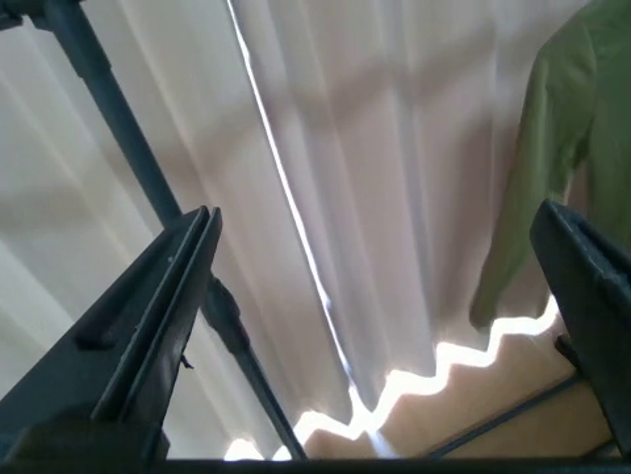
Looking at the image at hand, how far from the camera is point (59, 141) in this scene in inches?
18.95

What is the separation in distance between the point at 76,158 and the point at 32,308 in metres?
0.24

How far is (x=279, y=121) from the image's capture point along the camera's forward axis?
1.790ft

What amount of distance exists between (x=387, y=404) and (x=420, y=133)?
2.238 feet

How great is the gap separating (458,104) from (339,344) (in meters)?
0.48

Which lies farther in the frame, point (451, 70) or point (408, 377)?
point (408, 377)

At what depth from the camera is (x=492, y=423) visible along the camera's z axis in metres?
0.99

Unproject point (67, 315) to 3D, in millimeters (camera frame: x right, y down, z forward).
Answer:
(-345, 109, 619)

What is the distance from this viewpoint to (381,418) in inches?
40.82

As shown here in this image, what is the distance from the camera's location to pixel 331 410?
3.090ft

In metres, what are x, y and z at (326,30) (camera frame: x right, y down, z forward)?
(0.014, -0.243, 0.505)

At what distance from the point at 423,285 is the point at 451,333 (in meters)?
0.20

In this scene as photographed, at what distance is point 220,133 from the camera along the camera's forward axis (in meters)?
0.53

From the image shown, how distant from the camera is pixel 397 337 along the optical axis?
2.880 ft

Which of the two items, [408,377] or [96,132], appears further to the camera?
[408,377]

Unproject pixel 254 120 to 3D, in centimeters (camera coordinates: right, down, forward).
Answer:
(-7.5, -14.4, 53.5)

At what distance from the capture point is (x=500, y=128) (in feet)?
2.19

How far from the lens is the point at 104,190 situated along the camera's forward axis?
526 mm

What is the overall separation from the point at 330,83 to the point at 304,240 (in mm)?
232

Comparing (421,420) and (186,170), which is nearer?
(186,170)

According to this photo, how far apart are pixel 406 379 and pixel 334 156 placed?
0.61 meters
